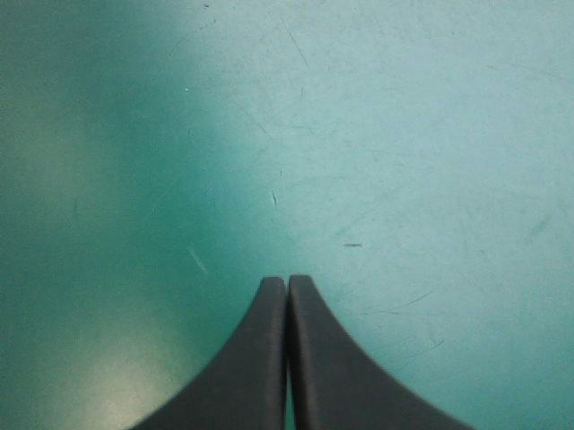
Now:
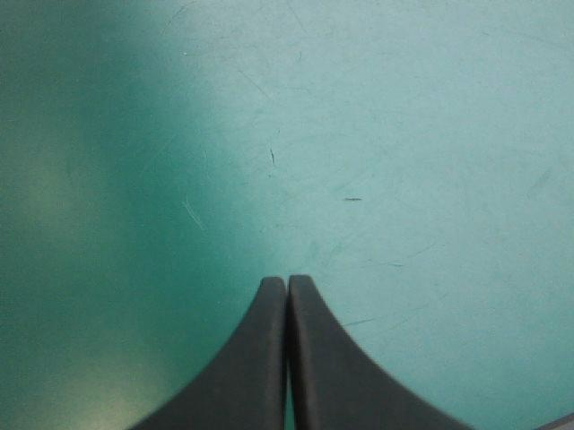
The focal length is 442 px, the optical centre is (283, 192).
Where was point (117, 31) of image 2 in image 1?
[118, 65]
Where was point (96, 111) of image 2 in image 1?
[100, 151]
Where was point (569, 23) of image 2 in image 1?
out of view
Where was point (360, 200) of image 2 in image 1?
[360, 245]
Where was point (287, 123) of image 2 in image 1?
[288, 164]
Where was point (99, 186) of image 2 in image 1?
[106, 230]
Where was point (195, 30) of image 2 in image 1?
[195, 64]
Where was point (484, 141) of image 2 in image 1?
[485, 184]
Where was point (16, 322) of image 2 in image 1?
[36, 364]
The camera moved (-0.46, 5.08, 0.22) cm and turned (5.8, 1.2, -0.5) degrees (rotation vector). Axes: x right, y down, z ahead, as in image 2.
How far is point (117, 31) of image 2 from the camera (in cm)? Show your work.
Same point in image 1: (118, 65)
Lens distortion: small
With the camera's turn undone = (118, 65) rotated by (-5.8, -1.2, 0.5) degrees = (112, 110)
Disparity in y = 110 - 31 = 79 px
Pixels from centre = 110 - 192 = -82 px
Depth = (focal length * move down - pixels from centre * move ahead) / disparity = (442 * 5.08 - (-82) * 0.22) / 79 = (2245.36 - (-18.04)) / 79 = 2263.4 / 79 = 28.7 cm
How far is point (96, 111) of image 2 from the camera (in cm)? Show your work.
Same point in image 1: (100, 151)
Lens distortion: small
With the camera's turn undone = (100, 151) rotated by (-5.8, -1.2, 0.5) degrees = (90, 194)
Disparity in y = 194 - 111 = 83 px
Pixels from centre = 194 - 192 = 2 px
Depth = (focal length * move down - pixels from centre * move ahead) / disparity = (442 * 5.08 - 2 * 0.22) / 83 = (2245.36 - 0.44) / 83 = 2244.92 / 83 = 27.0 cm
